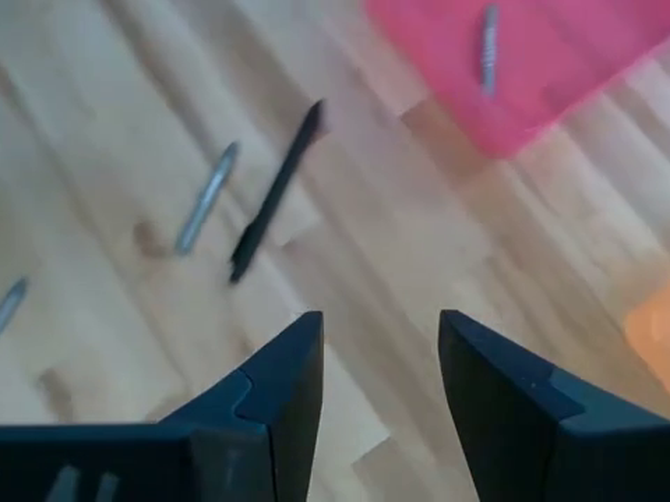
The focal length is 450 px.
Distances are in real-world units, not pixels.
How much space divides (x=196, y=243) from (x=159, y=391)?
0.102 meters

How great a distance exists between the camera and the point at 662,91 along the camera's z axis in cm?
32.2

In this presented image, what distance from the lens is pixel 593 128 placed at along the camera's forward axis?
12.61 inches

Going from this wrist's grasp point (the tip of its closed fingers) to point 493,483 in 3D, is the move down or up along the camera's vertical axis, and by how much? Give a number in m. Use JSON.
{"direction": "down", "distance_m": 0.022}

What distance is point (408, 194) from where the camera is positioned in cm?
31.9

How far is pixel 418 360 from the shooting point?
0.297 metres

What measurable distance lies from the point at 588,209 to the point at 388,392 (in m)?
0.186

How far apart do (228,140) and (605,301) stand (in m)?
0.286

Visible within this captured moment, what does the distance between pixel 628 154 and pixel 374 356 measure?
230 millimetres

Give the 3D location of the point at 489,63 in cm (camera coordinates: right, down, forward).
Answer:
(11.3, -13.8, 32.9)

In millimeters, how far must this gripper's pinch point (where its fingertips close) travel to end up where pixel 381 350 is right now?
197

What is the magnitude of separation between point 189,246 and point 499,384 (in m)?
0.277

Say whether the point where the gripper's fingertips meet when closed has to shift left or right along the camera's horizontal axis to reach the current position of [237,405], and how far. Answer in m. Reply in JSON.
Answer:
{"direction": "left", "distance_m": 0.026}

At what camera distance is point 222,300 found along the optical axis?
31.2 cm

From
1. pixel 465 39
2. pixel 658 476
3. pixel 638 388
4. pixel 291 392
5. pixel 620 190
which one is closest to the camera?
pixel 658 476

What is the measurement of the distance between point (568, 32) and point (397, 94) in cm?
13.8

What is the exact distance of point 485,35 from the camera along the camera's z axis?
33.6 cm

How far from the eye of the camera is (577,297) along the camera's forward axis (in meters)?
0.299

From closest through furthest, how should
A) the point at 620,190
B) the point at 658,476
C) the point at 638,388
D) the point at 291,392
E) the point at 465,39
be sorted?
1. the point at 658,476
2. the point at 291,392
3. the point at 638,388
4. the point at 620,190
5. the point at 465,39

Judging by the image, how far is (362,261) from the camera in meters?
0.312

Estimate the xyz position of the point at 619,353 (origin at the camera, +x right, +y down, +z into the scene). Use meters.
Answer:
(0.186, 0.067, 0.291)

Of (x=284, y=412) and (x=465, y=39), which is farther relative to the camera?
(x=465, y=39)

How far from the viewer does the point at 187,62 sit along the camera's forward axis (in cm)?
34.8

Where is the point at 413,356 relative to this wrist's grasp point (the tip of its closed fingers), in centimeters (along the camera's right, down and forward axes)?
(3.9, 5.1, 18.9)

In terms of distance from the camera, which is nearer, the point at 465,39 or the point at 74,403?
the point at 74,403

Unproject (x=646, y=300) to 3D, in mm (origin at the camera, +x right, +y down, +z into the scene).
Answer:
(208, 33, 296)

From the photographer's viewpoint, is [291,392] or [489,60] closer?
[291,392]
